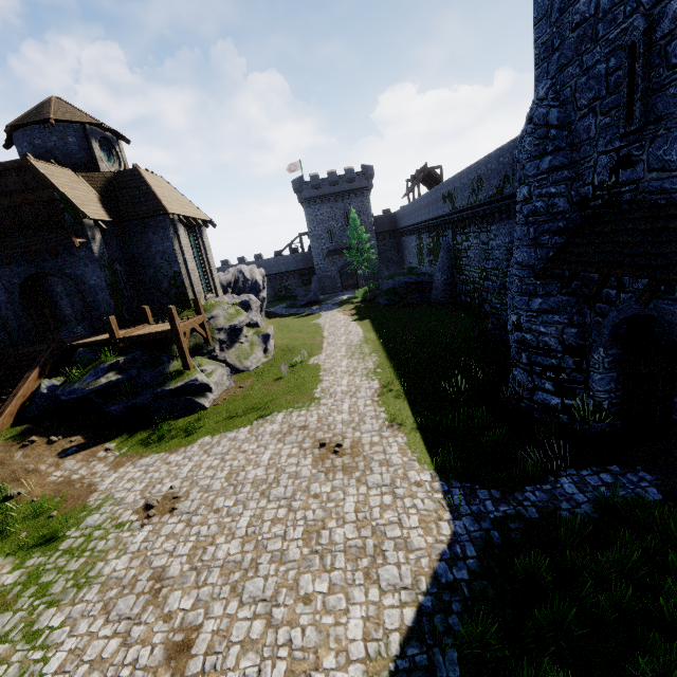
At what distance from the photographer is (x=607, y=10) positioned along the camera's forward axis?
7.60 meters

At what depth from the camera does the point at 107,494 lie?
35.9 ft

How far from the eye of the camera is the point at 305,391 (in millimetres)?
16188

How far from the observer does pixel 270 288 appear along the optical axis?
5603 cm

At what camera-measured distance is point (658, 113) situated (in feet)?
22.5

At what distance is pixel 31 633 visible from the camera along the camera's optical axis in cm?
683

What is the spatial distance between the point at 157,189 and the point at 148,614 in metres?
21.5

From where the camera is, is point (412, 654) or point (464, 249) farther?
point (464, 249)

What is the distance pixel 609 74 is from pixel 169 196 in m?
22.4

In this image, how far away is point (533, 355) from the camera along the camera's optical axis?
11.3m

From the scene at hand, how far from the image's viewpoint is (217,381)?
17.6 metres

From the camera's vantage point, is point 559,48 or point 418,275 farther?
point 418,275

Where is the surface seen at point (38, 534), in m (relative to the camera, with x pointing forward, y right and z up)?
(9.66, -8.55, -5.60)

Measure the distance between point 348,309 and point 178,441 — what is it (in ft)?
82.9

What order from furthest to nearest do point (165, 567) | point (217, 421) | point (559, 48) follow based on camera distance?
point (217, 421)
point (559, 48)
point (165, 567)

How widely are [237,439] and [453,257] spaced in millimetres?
24917

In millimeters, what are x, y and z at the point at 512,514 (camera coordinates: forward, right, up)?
(7957, 4090, -4140)

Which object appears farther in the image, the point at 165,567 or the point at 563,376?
the point at 563,376

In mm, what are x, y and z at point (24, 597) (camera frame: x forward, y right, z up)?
(7688, -7123, -5874)

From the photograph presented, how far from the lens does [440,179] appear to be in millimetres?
39562

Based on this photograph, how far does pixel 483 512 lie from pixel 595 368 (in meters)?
5.27

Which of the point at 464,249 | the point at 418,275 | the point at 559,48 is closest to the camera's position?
the point at 559,48

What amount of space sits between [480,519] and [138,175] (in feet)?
80.5
